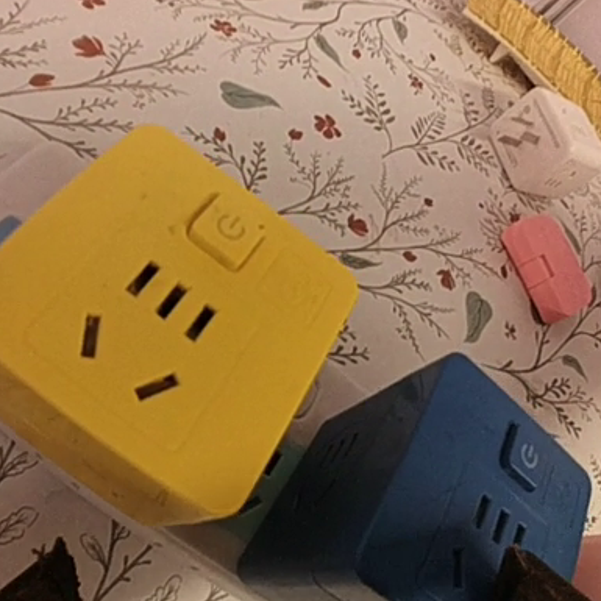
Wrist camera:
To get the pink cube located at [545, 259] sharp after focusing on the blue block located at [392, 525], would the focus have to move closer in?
no
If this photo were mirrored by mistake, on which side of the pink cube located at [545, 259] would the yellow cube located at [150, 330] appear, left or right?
right
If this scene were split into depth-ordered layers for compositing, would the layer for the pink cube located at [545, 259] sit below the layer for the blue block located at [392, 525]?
yes
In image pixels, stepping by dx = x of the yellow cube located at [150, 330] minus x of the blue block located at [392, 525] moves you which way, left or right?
left
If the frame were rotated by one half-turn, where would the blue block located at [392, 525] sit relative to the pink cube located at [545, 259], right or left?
right
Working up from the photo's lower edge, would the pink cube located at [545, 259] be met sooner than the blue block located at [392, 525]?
no
